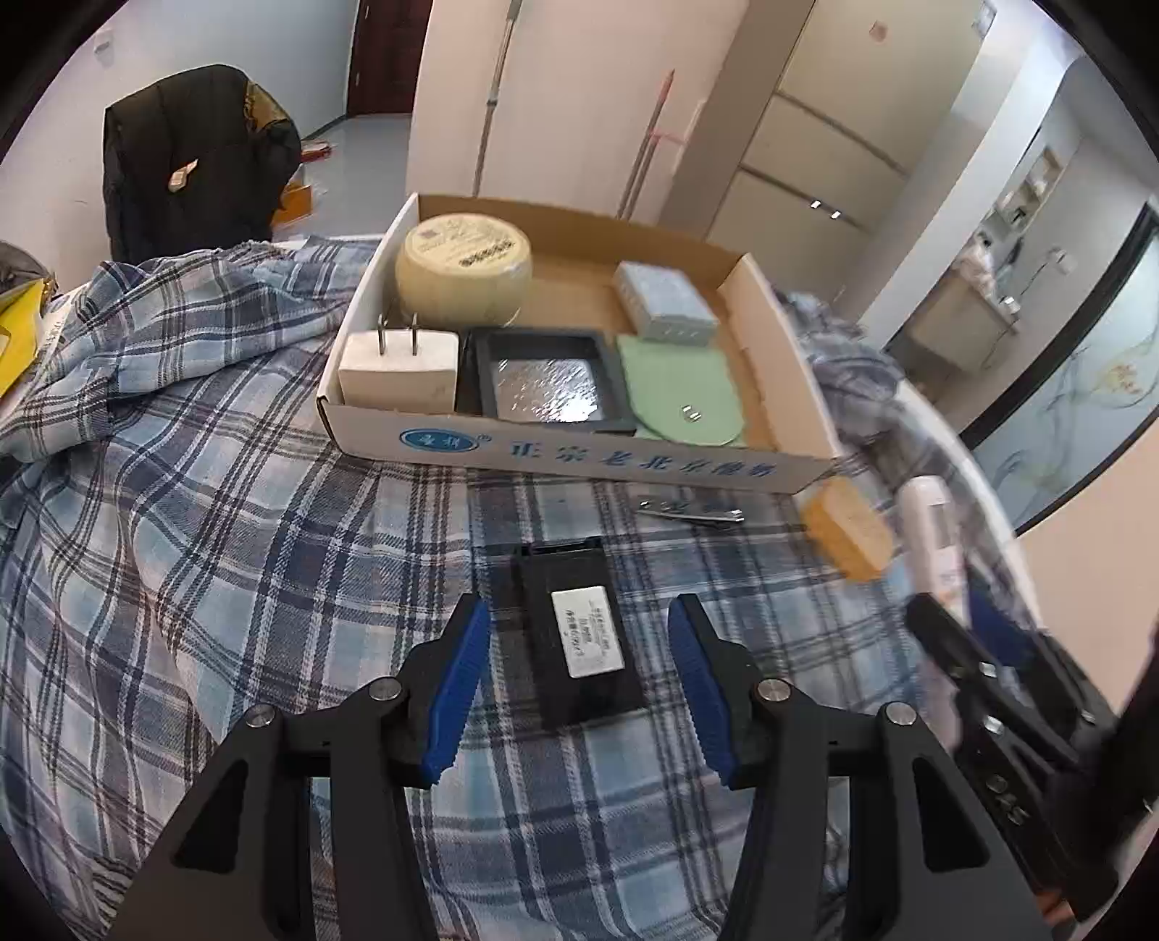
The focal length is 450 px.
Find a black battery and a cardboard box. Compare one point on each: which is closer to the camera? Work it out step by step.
Black battery: pixel (576, 638), depth ≈ 14.6 cm
Cardboard box: pixel (580, 453), depth ≈ 18.1 cm
Depths: 14.6 < 18.1
Closer to the camera: black battery
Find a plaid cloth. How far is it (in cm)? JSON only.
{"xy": [218, 507], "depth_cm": 14.6}
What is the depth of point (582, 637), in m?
0.15
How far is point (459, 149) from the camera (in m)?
1.14
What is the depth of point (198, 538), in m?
0.14
